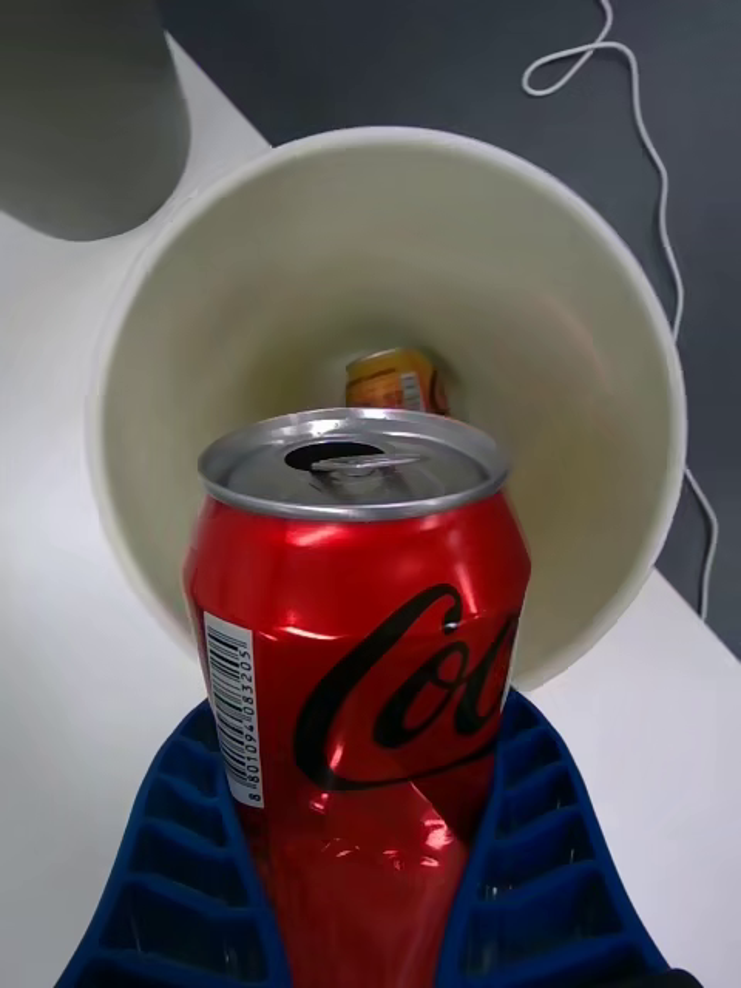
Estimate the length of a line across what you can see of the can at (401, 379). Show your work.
Actual size ≈ 5.9 cm
Opposite edges: (348, 374), (442, 383)
Size in the image = sqrt((442 - 348)^2 + (383 - 374)^2) = 94 px
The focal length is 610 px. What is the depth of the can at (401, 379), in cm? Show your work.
Distance = focal length * actual size / size in the image = 610 * 5.9 / 94 = 38.3 cm
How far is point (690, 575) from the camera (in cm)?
118.9
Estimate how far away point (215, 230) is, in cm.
21.9
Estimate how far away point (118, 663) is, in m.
0.45
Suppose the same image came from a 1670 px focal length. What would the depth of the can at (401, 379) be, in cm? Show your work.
Distance = focal length * actual size / size in the image = 1670 * 5.9 / 94 = 104.8 cm
